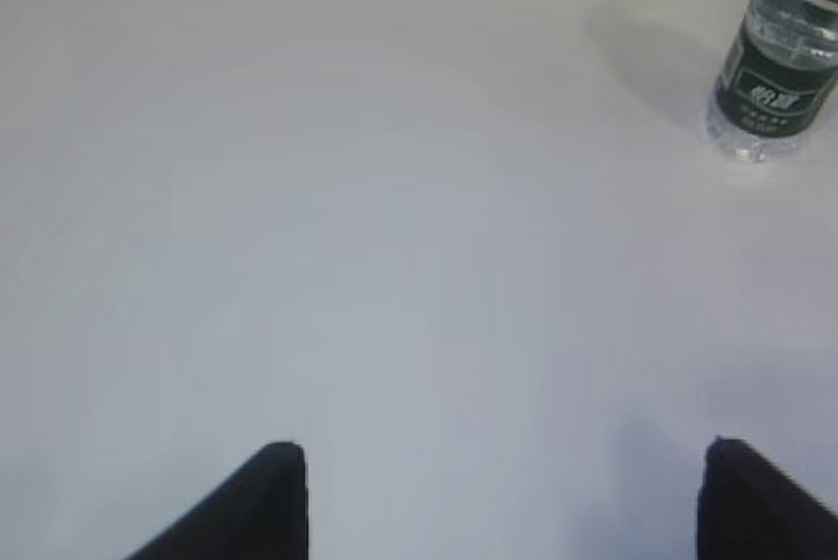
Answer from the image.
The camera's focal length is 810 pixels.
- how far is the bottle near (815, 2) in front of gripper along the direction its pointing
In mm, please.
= 306
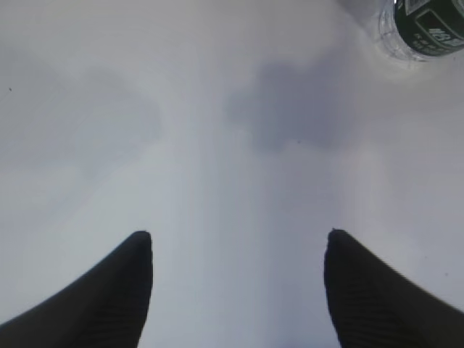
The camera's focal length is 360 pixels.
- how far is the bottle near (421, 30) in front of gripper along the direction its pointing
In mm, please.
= 138
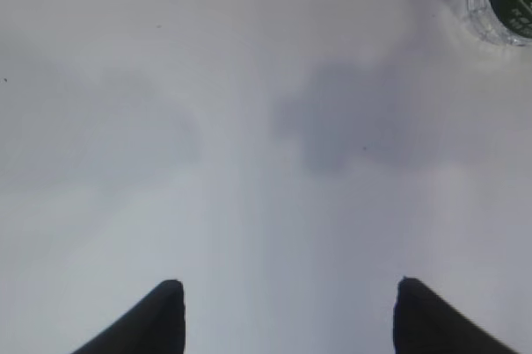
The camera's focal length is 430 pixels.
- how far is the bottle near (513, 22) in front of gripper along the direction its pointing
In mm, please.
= 147
